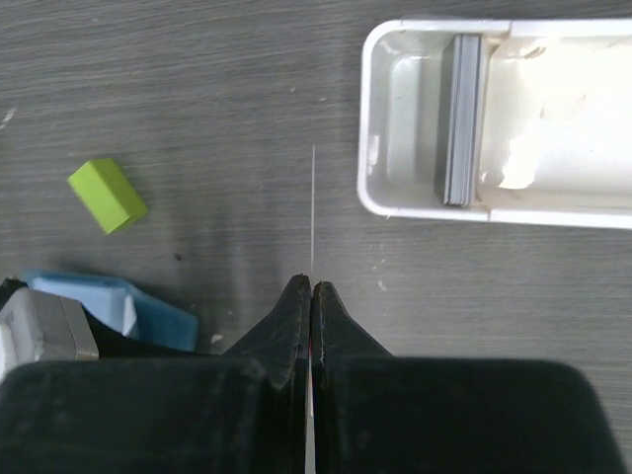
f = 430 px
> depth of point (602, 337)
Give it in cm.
around 28.8 centimeters
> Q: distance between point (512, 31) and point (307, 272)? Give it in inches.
around 7.8 inches
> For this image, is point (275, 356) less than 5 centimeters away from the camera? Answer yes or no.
no
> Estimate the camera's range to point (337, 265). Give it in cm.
around 31.4 centimeters
